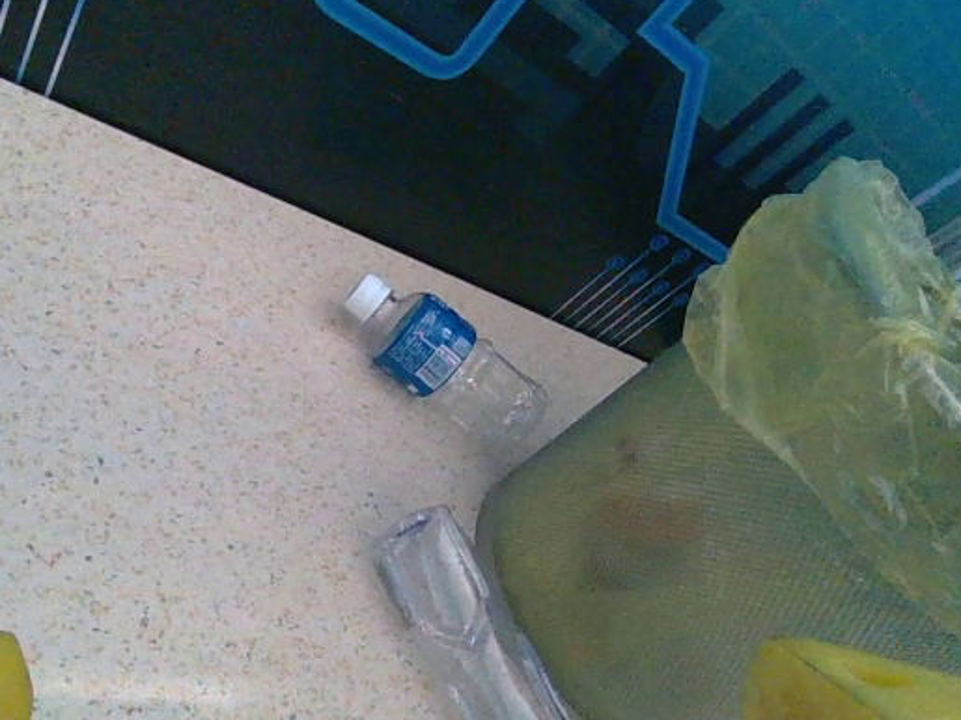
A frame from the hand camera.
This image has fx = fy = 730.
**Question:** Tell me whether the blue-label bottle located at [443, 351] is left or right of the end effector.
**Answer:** Right.

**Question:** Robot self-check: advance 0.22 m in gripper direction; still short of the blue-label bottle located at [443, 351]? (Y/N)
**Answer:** Y.

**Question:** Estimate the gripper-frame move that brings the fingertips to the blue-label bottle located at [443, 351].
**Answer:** Right 0.040 m; down 0.122 m; forward 0.396 m.

